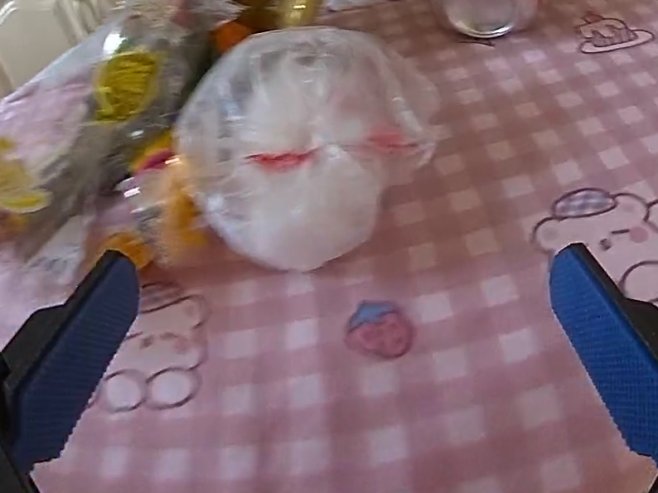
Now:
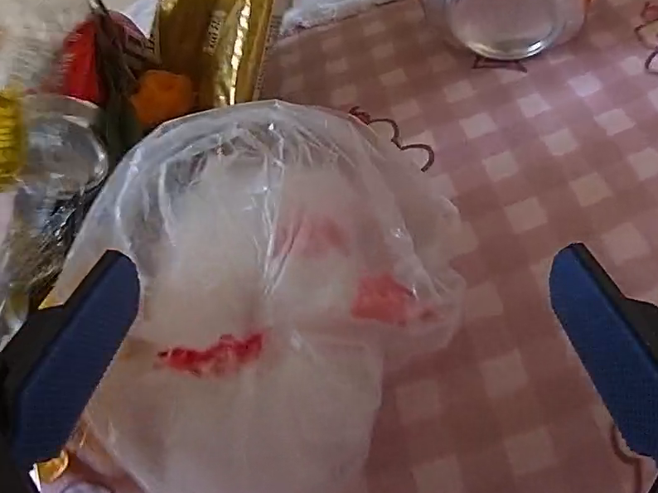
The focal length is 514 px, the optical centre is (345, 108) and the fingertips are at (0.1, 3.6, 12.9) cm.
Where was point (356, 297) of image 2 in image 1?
[371, 132]
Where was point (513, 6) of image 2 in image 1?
out of view
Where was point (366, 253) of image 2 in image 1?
[379, 110]
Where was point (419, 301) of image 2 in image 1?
[409, 137]
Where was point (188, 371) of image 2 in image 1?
[264, 167]
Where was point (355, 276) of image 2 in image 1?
[371, 121]
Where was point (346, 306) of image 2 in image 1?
[365, 136]
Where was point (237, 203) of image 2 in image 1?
[300, 77]
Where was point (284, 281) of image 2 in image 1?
[328, 121]
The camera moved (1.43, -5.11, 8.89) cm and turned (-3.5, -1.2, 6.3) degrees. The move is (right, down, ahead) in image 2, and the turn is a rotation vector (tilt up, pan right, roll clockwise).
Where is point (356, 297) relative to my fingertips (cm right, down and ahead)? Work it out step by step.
In image 1: (371, 132)
Lens distortion: small
Without the rotation = (371, 132) rotated by (3.5, 1.2, -6.3) degrees = (383, 97)
Shift in y = 97 - 297 = -200 px
Pixels from centre = 97 - 108 = -11 px
Depth = (focal length × move down - pixels from centre × move ahead) / shift = (514 × (-5.11) - (-11) × 8.89) / (-200) = (-2626.54 - (-97.79)) / (-200) = -2528.75 / (-200) = 12.6 cm
Right of the camera ≈ 0.3 cm
Down from the camera ≈ 4.9 cm
Offset = (right, down, depth) - fingertips = (0.3, 4.9, 12.6) - (0.1, 3.6, 12.9) = (0.2, 1.3, -0.3) cm
Between the fingers? maybe
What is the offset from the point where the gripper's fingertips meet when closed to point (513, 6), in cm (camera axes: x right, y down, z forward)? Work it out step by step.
In image 1: out of view, so can't triangulate
Estimated depth ≈ 19.3 cm
Right of the camera ≈ 6.7 cm
Down from the camera ≈ -4.1 cm
Offset = (right, down, depth) - fingertips = (6.7, -4.1, 19.3) - (0.1, 3.6, 12.9) = (6.6, -7.7, 6.4) cm
Between the fingers? no
